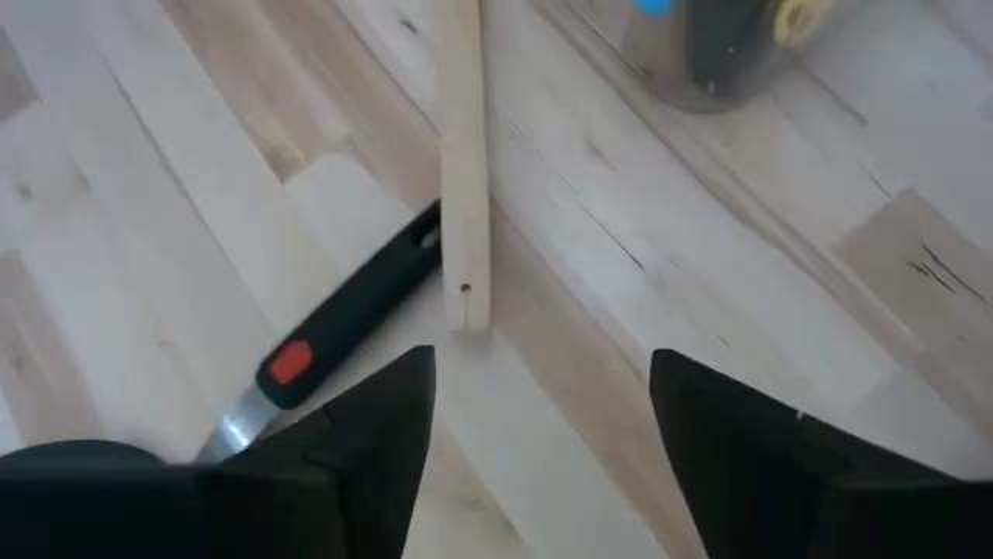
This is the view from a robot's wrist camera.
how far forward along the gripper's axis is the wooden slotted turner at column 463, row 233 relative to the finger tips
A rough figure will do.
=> About 114mm.
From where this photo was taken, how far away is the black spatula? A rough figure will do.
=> About 219mm.
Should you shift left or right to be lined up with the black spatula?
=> Left.
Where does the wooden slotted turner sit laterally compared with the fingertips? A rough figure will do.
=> 25mm to the left.
